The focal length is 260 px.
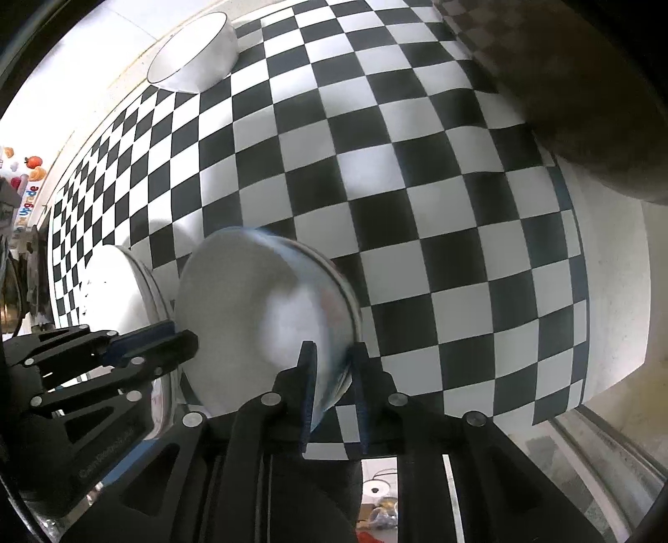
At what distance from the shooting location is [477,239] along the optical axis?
16.1 cm

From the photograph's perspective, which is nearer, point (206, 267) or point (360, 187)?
point (206, 267)

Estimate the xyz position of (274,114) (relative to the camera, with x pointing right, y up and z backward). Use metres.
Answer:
(-0.051, 0.148, -0.189)

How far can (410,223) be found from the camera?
0.172m

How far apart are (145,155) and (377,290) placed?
31.6cm

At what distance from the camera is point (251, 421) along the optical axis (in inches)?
2.58

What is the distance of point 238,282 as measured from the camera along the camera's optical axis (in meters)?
0.154

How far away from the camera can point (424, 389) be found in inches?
6.91

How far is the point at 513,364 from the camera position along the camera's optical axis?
158 mm

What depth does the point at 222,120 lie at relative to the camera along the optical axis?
0.202 metres

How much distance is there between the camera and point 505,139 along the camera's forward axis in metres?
0.147

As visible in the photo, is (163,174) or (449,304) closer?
(449,304)

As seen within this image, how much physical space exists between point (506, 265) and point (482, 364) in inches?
2.98

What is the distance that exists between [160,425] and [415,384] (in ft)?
0.747

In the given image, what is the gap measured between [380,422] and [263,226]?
0.168 metres

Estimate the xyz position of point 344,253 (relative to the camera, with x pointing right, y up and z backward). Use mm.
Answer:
(8, 20, -184)

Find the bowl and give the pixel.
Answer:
[267, 317]

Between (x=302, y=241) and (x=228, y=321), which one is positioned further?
(x=302, y=241)
